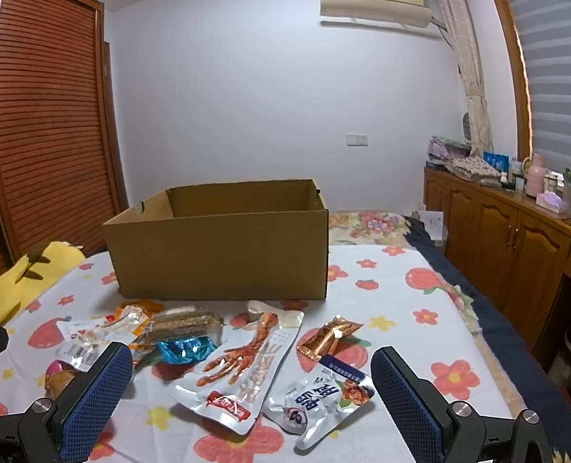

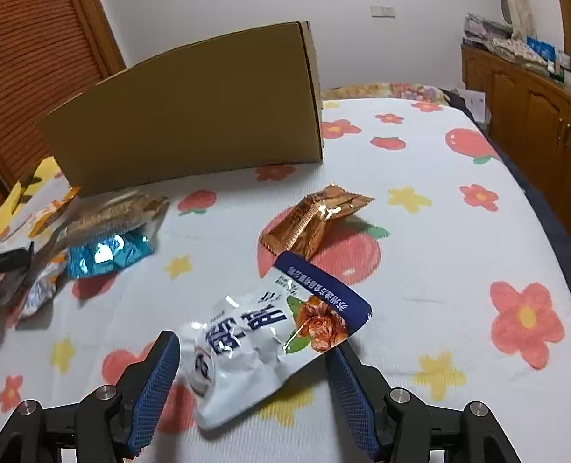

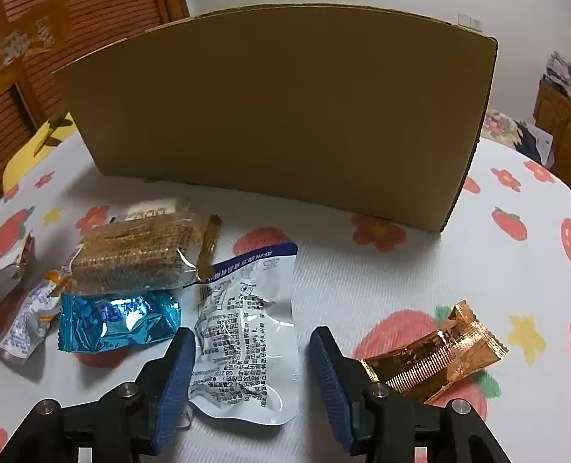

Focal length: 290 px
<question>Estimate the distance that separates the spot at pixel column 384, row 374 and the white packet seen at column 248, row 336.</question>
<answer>0.060 m</answer>
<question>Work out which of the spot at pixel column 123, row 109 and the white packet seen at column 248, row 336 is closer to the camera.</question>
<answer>the white packet seen at column 248, row 336</answer>
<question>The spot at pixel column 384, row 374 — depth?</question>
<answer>0.104 m</answer>
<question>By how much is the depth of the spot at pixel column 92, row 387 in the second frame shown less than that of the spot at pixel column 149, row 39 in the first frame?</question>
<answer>1.710 m</answer>
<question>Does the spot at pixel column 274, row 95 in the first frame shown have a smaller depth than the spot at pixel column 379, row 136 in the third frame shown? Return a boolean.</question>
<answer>false</answer>
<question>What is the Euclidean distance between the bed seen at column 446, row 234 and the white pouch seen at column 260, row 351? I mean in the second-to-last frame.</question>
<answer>0.137 m</answer>
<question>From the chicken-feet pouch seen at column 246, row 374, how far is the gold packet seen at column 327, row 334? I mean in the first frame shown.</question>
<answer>0.097 m</answer>
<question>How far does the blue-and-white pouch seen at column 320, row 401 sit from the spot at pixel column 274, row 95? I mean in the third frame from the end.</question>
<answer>2.184 m</answer>
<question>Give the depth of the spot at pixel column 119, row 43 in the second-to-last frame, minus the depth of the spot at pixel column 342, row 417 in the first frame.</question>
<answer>1.476 m</answer>
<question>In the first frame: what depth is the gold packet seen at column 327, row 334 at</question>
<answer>0.284 m</answer>
